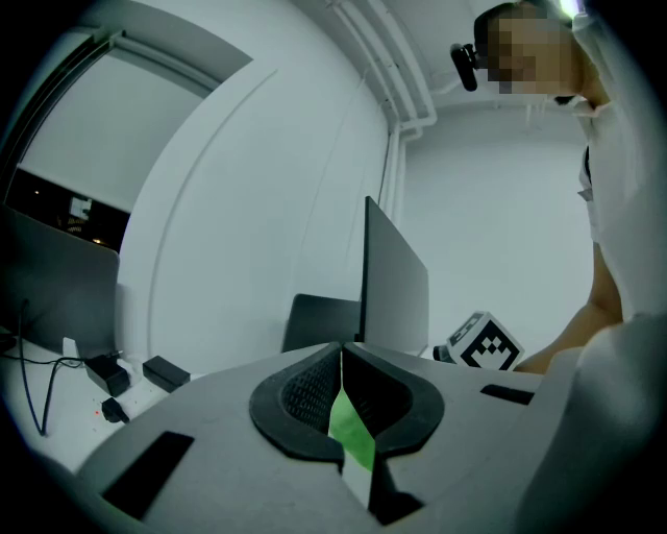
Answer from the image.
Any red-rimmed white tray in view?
no
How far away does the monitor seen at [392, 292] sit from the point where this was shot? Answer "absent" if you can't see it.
approximately 29.9 cm
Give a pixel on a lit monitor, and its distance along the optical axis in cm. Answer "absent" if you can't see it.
absent
